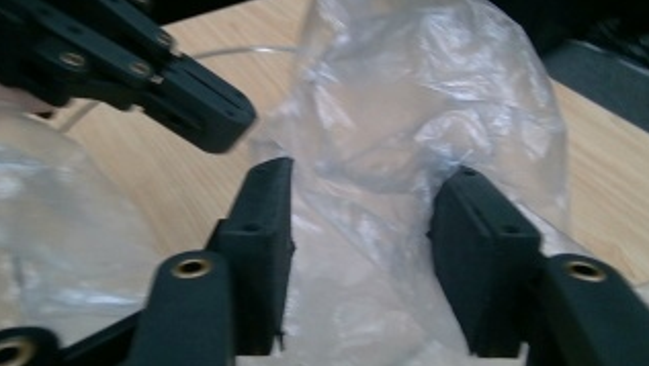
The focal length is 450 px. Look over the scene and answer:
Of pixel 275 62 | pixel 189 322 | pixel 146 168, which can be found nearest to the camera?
pixel 189 322

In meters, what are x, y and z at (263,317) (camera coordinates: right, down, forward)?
(-0.011, 0.023, 0.077)

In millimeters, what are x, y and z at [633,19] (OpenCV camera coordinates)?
(1312, -697, 1854)

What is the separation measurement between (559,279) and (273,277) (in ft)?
0.146

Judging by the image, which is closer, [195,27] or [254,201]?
[254,201]

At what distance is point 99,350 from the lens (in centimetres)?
6.3

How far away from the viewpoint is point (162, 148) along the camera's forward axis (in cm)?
38.5

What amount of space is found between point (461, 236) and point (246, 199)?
42 mm

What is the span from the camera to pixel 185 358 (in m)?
0.052

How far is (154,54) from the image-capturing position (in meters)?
0.173

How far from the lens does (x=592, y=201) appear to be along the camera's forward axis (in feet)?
1.226

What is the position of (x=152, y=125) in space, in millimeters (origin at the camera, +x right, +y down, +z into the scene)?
(-157, -53, 404)

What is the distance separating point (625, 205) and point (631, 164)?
0.190ft

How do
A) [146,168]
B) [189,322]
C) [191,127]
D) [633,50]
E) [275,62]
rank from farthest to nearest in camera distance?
1. [633,50]
2. [275,62]
3. [146,168]
4. [191,127]
5. [189,322]

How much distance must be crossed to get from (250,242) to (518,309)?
0.048 meters

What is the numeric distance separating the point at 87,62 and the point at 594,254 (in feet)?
1.167

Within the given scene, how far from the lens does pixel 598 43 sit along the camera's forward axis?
184.6 cm

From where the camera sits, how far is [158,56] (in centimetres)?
17.3

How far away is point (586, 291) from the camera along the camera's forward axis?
0.064 meters

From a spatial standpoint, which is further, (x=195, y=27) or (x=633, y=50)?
(x=633, y=50)

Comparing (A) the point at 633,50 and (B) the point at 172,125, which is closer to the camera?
(B) the point at 172,125

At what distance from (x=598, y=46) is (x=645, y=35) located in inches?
8.44

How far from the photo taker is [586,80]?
1673 mm
